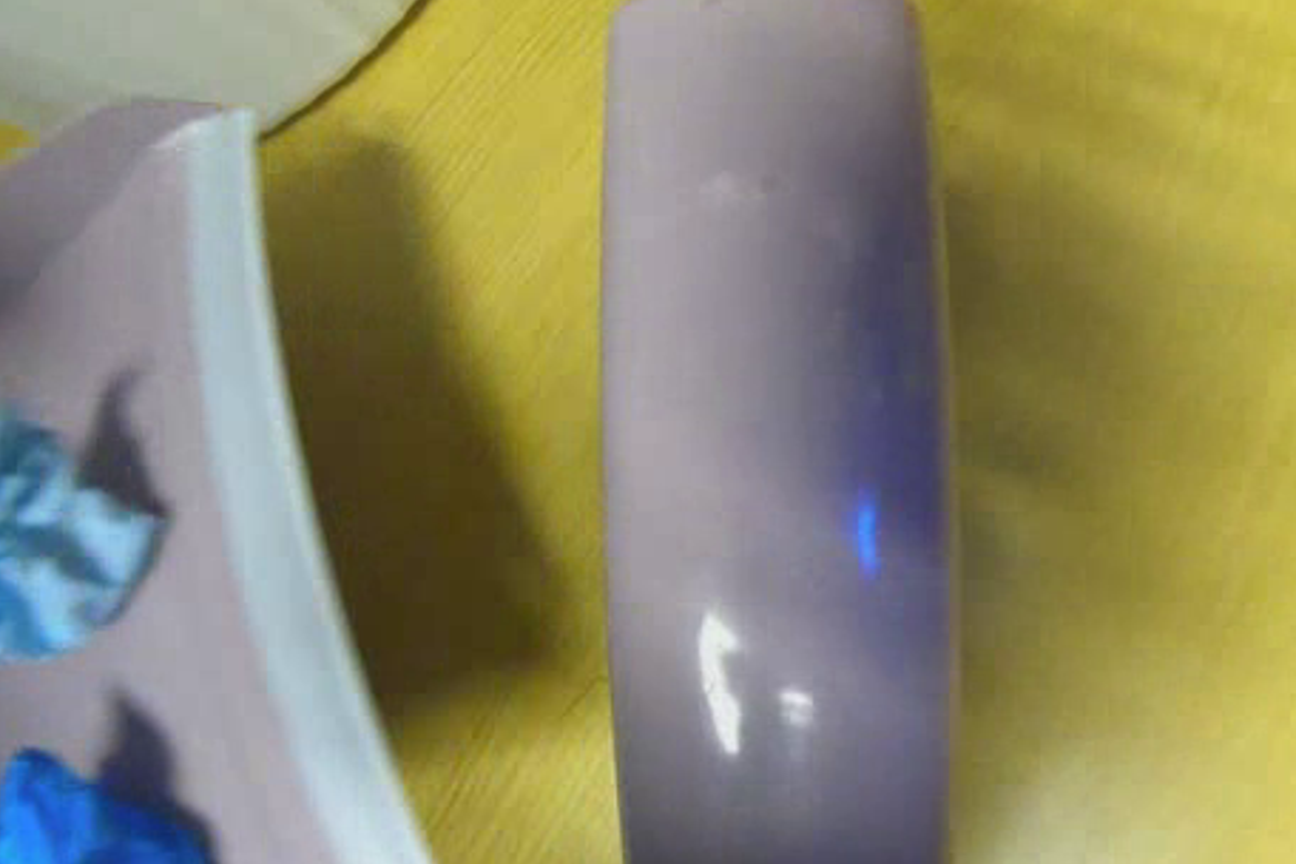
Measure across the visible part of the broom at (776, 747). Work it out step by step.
Physical span ≈ 3.6 cm
Edges: (617, 752), (950, 742)
Span in the image = √((950 - 617)² + (752 - 742)²) = 333 px
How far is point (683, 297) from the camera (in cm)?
8.9
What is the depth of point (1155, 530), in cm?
18.8
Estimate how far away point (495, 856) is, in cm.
20.4
